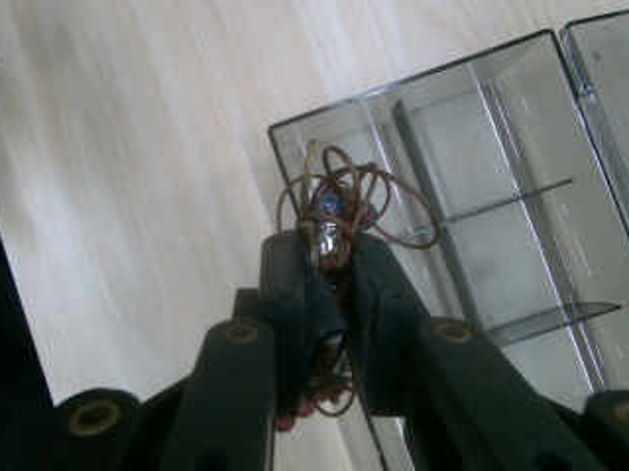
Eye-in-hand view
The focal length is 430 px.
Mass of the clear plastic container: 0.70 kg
Operator: Guess how far point x=529, y=79 is from the lens. Measure in inches. Roughly is fine. Tell me briefly.
Robot: Looks like 9 in.
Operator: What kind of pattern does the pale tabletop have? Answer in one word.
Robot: Woodgrain
Operator: distance from camera to point x=488, y=222 (inches)? Roughly is fine. Tell me briefly.
Robot: Close to 9 in.
Operator: How far do you reckon the box @ x=494, y=148 is from point x=260, y=350 (inches)? Roughly is fine. Answer in a sentence.
Robot: It's about 8 in.
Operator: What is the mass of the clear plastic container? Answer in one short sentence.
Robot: The clear plastic container has a mass of 0.70 kg.
Operator: Which is the more distant of point x=260, y=350 and point x=439, y=81? Answer in a sentence.
Robot: I'd go with point x=439, y=81.
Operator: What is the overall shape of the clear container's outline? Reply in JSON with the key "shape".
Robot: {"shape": "rectangular"}
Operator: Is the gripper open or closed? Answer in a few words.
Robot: Closed around an object
